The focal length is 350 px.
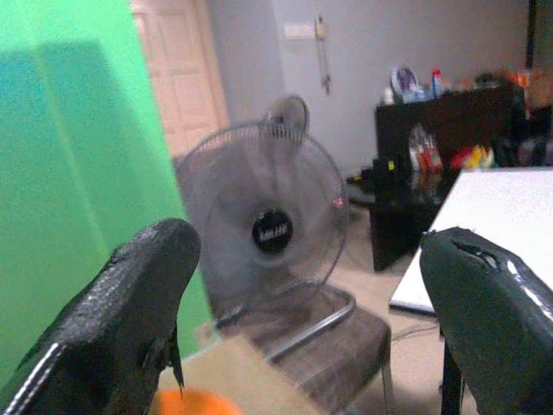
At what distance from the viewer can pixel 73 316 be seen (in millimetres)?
60

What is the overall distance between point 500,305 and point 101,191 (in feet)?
1.143

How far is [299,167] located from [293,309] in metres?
0.357

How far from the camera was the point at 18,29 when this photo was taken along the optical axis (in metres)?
0.290

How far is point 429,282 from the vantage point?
9.4 cm

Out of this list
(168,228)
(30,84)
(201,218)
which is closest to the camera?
(168,228)

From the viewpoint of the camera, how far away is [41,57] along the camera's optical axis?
0.988 feet

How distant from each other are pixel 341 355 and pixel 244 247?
0.997 ft

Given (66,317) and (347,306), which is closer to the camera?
(66,317)

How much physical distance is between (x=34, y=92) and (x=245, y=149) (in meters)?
0.455

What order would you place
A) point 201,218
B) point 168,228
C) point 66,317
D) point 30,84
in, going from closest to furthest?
point 66,317 → point 168,228 → point 30,84 → point 201,218

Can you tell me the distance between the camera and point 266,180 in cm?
75.8

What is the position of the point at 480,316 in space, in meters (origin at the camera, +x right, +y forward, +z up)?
(0.042, 0.074, -0.022)

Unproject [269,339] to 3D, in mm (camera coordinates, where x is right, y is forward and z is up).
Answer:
(-25, 808, -297)

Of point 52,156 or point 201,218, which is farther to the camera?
point 201,218

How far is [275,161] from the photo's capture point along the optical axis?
29.33 inches

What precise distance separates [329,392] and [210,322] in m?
0.412

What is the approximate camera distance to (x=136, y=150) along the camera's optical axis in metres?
0.350

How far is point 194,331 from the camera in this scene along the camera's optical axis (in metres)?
0.409

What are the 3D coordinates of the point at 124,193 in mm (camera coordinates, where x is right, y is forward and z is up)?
(-155, 350, 16)

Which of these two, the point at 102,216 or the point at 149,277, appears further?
the point at 102,216

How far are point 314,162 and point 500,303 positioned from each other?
2.265ft

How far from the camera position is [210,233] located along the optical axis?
2.356ft
